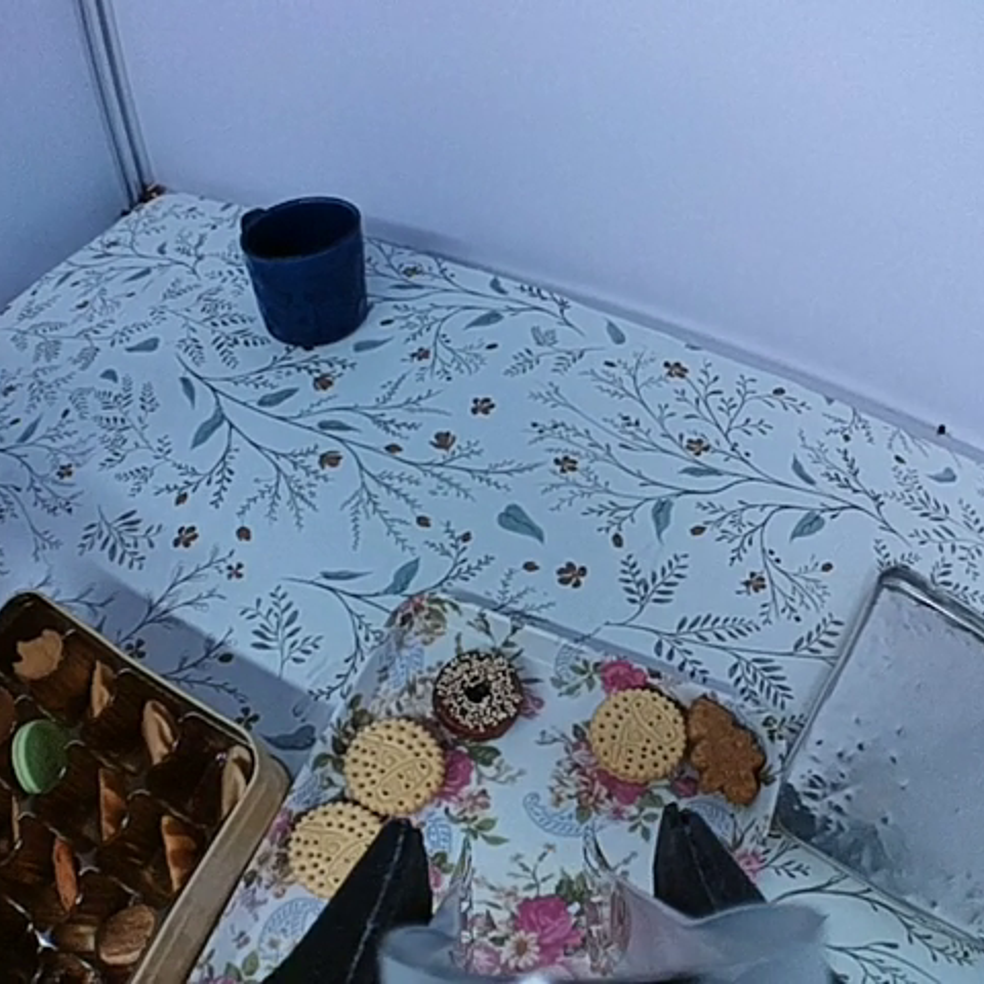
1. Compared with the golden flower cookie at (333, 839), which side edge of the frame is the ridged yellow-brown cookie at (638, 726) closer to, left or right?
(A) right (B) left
(A) right
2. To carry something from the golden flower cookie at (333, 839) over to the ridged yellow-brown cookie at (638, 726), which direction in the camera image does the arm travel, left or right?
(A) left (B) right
(B) right
